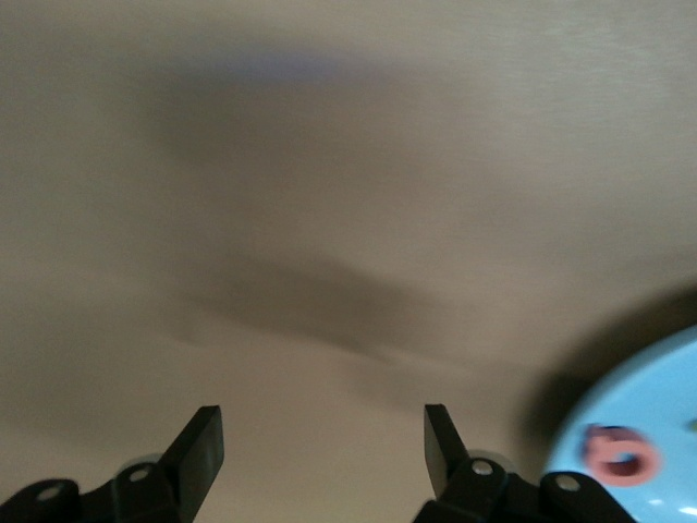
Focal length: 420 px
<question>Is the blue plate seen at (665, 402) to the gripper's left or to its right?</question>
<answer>right</answer>
